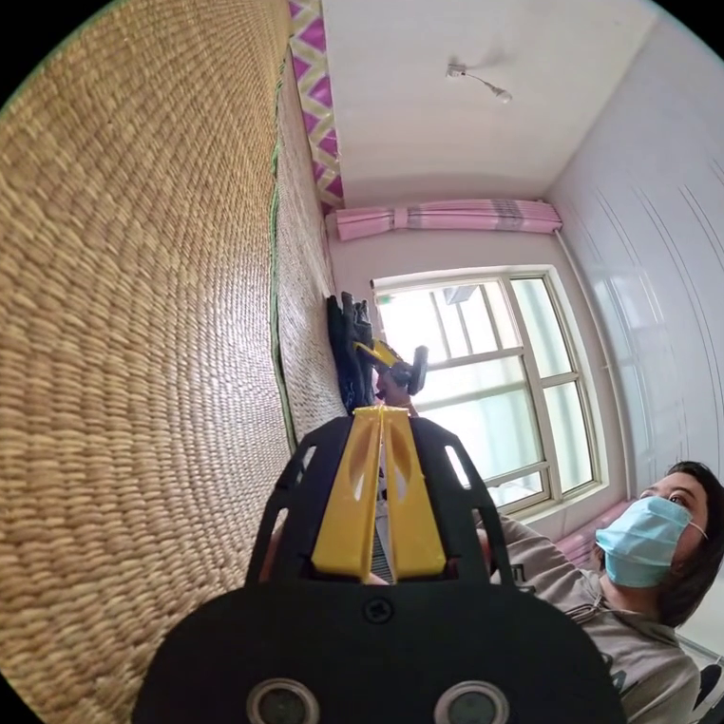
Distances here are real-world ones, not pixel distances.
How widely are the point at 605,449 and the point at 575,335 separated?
0.975 metres

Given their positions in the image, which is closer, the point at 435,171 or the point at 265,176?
the point at 265,176

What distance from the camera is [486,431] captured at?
69.20 inches

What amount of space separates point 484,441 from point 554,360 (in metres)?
0.915

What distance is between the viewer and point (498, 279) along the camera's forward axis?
6.488 feet

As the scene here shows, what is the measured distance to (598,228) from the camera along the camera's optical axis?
1.445m

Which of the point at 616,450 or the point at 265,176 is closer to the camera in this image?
the point at 265,176

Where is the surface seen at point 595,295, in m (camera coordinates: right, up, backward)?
(1.893, 0.638, -1.665)

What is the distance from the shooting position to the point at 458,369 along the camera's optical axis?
6.122ft

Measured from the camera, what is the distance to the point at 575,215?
1.648 meters

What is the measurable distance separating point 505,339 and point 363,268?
1209mm

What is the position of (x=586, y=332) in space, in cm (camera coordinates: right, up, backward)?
(182.9, 31.8, -172.2)

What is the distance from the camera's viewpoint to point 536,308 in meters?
1.948

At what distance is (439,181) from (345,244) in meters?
0.908

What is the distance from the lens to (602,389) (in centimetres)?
159.7

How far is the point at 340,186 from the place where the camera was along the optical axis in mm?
1796

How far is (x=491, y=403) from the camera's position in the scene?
5.908ft

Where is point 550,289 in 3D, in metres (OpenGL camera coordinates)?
(1.612, 0.692, -1.943)

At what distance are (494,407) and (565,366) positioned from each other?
772mm

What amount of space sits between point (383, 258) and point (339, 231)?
38.6 cm

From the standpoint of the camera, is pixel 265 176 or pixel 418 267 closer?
pixel 265 176
